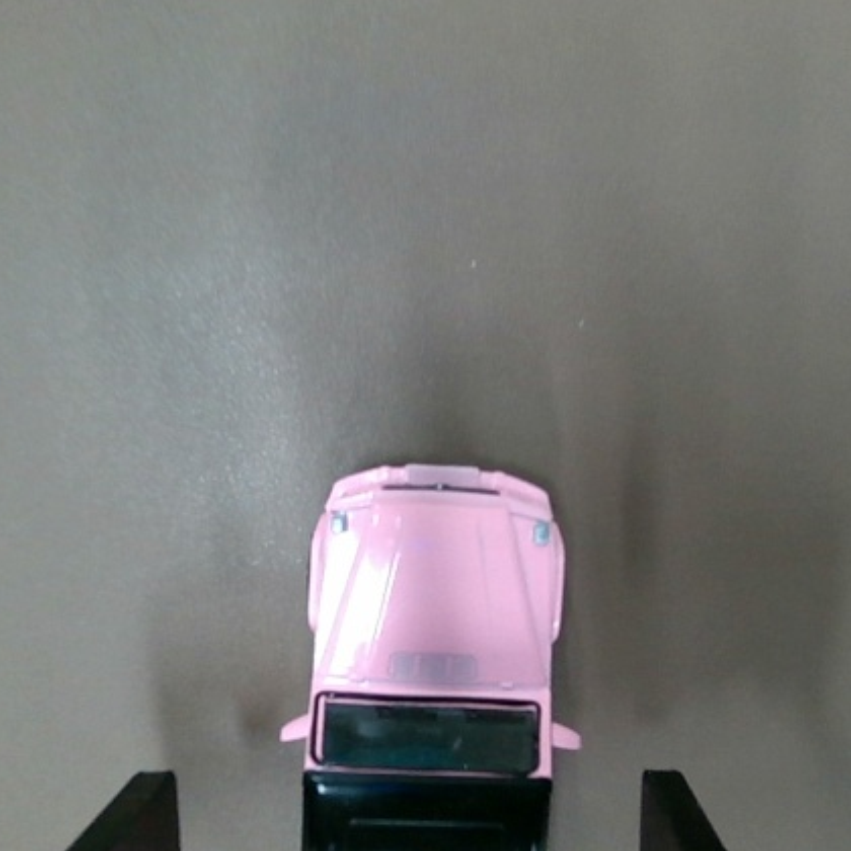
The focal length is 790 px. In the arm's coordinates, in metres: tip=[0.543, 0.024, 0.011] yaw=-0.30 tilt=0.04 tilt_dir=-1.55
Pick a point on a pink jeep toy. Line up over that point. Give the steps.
Pink jeep toy: at (428, 730)
Where the gripper would land: (410, 787)
Gap right in the image ≈ 0.006 m
Gap up in the image ≈ 0.023 m
Image right, in the arm's axes = (cos(yaw), sin(yaw)) = (cos(-0.30), sin(-0.30)) = (0.955, -0.296)
Image up, in the arm's axes = (-sin(yaw), cos(yaw)) = (0.296, 0.955)
Move = gap right × image right + gap up × image up = 0.006 × (0.955, -0.296) + 0.023 × (0.296, 0.955) = (0.013, 0.020) m
New position = tip + move = (0.543, 0.024) + (0.013, 0.020) = (0.556, 0.044) m
Length of the move = √(0.013² + 0.020²) = 0.024 m
Already lined up (within 0.02 m)? 0.024 ≥ 0.02, so no
